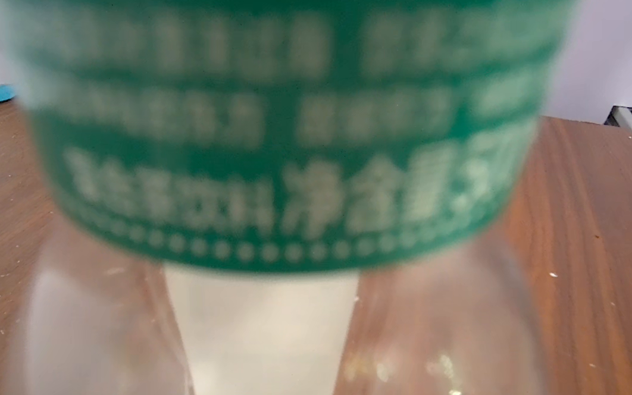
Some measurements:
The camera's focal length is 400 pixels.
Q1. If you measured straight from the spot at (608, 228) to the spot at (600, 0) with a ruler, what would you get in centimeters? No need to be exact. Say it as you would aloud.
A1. twenty-eight centimetres

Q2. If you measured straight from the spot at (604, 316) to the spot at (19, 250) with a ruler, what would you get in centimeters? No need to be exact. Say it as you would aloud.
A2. thirty-five centimetres

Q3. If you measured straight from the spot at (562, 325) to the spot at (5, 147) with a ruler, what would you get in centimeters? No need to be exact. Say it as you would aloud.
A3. forty-seven centimetres

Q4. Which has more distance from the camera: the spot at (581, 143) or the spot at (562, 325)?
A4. the spot at (581, 143)

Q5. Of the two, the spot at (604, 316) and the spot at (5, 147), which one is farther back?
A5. the spot at (5, 147)

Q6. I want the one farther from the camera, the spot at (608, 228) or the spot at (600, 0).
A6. the spot at (600, 0)

